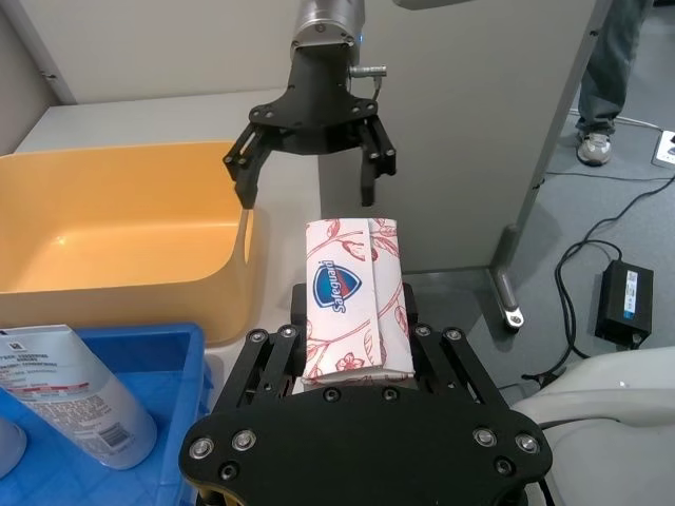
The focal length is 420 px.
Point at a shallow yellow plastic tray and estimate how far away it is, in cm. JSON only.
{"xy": [124, 236], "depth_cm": 49.8}
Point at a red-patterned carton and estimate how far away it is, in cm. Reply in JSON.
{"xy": [357, 322], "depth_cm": 14.2}
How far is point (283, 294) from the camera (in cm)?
46.4
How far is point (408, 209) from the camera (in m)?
1.072
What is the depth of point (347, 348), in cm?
13.9
